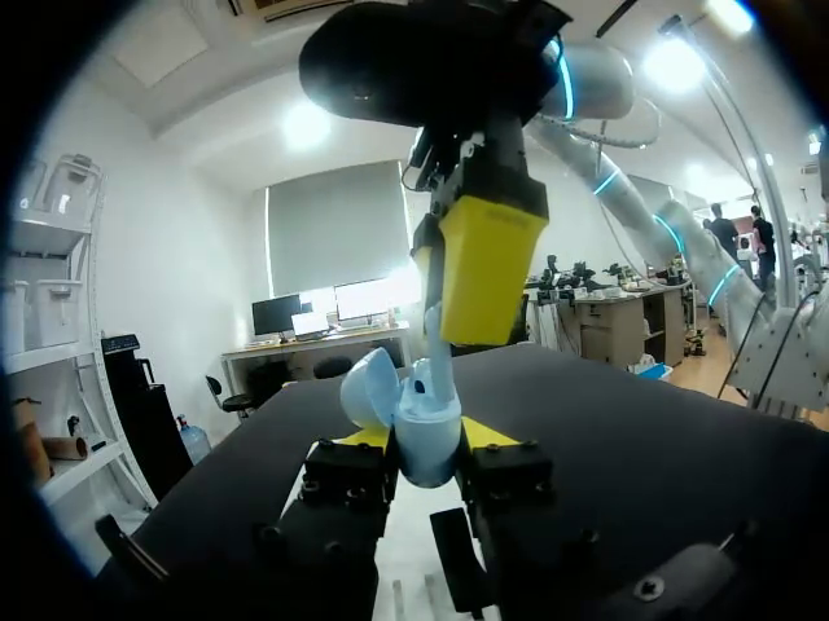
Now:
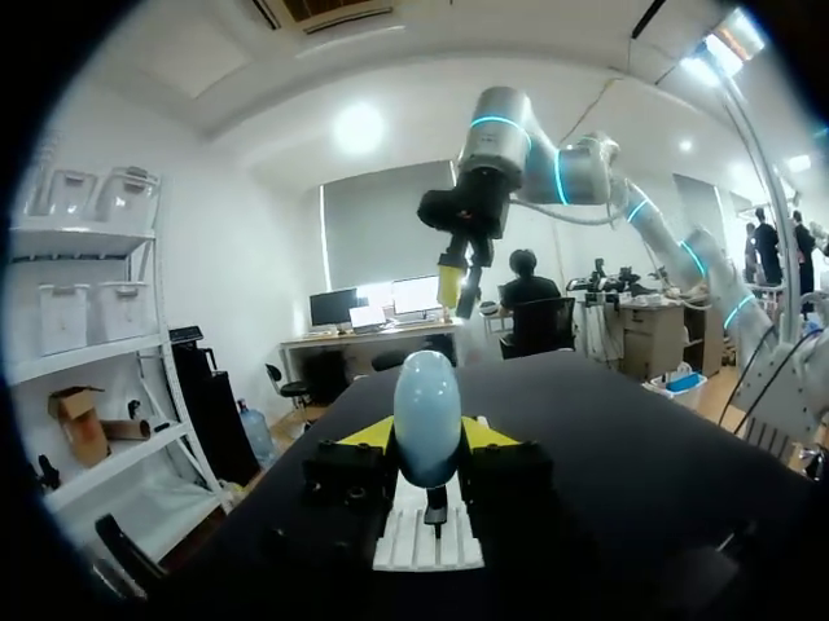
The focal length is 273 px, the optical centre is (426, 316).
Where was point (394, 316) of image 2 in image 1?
[338, 322]
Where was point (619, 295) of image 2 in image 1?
[574, 291]
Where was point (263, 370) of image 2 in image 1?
[203, 383]
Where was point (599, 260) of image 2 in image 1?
[551, 257]
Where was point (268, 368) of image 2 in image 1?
[209, 380]
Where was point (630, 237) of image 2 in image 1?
[582, 230]
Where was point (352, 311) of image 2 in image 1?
[295, 318]
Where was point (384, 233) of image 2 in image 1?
[327, 236]
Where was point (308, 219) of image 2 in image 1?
[252, 222]
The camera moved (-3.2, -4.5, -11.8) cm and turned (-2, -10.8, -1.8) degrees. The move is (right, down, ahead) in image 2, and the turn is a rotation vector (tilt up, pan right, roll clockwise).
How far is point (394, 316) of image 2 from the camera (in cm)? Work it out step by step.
Same point in image 1: (338, 322)
Lens distortion: small
Corrected for the turn = (338, 322) rotated by (2, 10.8, 1.8) degrees = (392, 311)
Parallax in y = 311 - 316 = -5 px, too small to triangulate
Depth by eye ≈ 265.3 cm
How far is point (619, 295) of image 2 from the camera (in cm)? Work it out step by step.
Same point in image 1: (574, 291)
Lens distortion: too large to triangulate
Depth by eye ≈ 169.4 cm
